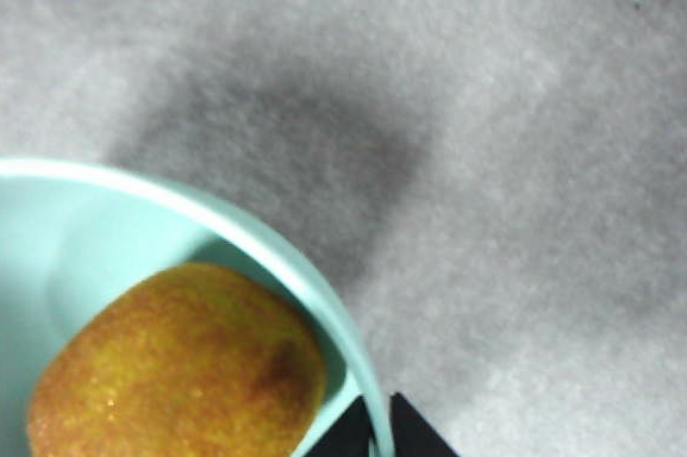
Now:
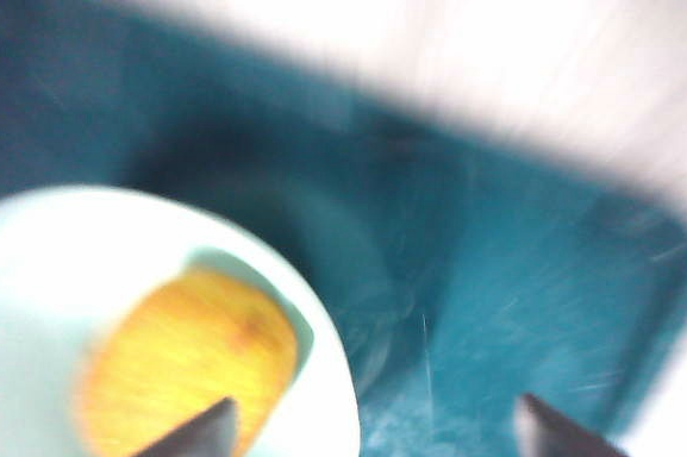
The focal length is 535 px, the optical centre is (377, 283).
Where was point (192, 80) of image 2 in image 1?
out of view
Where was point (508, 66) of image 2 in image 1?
out of view
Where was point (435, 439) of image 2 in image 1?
out of view
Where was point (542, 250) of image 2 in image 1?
out of view
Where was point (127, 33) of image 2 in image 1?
out of view
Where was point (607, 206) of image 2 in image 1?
out of view
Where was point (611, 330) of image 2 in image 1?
out of view
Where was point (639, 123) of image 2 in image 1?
out of view
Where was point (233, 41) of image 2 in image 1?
out of view
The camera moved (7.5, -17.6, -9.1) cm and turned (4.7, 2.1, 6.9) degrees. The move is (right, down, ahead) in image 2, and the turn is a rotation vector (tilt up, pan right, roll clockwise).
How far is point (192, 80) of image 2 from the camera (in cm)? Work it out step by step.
Same point in image 1: out of view, so can't triangulate
Depth ~ 17.0 cm
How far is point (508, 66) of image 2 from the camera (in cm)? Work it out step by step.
Same point in image 1: out of view, so can't triangulate
Depth ~ 16.4 cm
